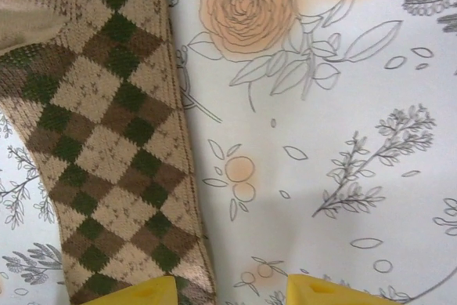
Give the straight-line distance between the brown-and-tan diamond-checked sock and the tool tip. 10.7 cm
